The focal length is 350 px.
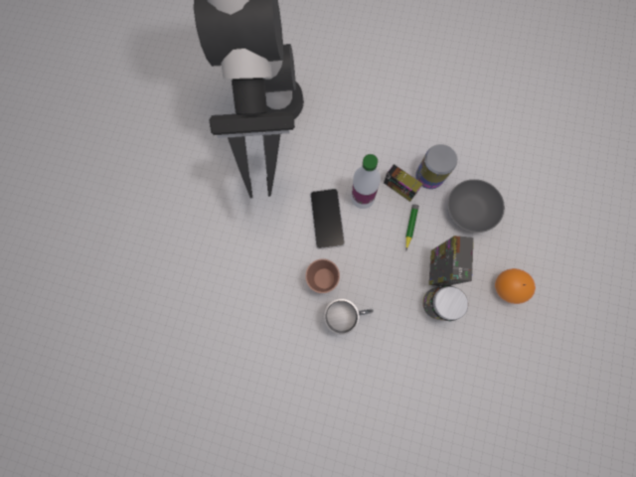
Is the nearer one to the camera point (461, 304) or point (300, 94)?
point (461, 304)

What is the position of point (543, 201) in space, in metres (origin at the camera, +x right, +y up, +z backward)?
(0.561, 0.093, -0.871)

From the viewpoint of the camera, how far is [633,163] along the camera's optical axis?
2.870 feet

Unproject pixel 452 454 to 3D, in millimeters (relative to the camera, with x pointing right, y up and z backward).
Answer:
(299, -480, -776)

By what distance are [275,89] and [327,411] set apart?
30.12 inches

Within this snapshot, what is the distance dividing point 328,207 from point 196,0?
1.705ft

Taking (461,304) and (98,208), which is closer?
(461,304)

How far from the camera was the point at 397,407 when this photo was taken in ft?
2.630

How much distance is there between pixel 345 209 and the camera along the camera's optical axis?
0.901 m

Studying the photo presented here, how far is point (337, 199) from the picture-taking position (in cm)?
89.9

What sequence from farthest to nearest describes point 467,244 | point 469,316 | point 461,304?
1. point 469,316
2. point 461,304
3. point 467,244

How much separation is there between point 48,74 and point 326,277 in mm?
1027

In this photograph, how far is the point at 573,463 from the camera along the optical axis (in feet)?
2.484

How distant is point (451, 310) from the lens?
0.736 m

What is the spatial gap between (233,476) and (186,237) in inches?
22.78

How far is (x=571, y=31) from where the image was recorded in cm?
95.6

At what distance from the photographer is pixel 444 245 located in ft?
2.446

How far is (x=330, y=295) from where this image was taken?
861 millimetres

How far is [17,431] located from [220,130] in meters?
0.904

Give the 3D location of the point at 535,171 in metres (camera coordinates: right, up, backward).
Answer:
(0.551, 0.170, -0.887)

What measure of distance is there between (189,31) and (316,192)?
637mm

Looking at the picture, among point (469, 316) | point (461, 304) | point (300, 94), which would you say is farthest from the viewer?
point (300, 94)

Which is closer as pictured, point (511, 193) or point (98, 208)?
point (511, 193)
